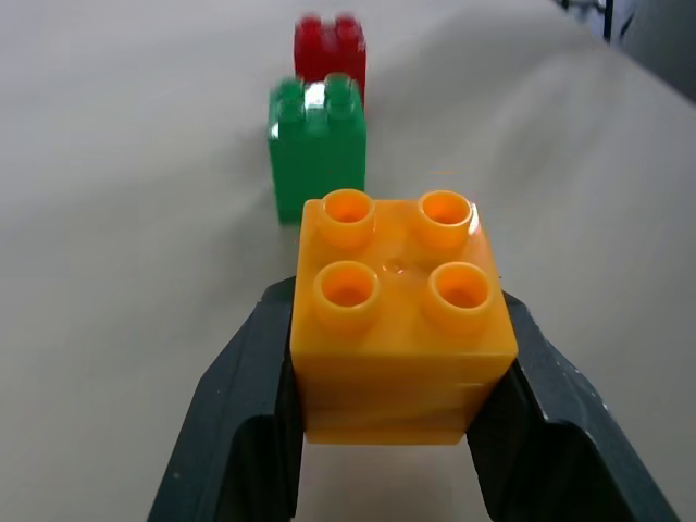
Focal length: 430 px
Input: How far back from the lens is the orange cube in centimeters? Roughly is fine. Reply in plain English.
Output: The orange cube appears at a camera distance of 7 cm.
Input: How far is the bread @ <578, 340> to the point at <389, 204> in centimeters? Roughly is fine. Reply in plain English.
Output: I can't find the bread in this picture.
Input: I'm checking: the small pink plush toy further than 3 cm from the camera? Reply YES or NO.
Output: The camera can't see the small pink plush toy from here.
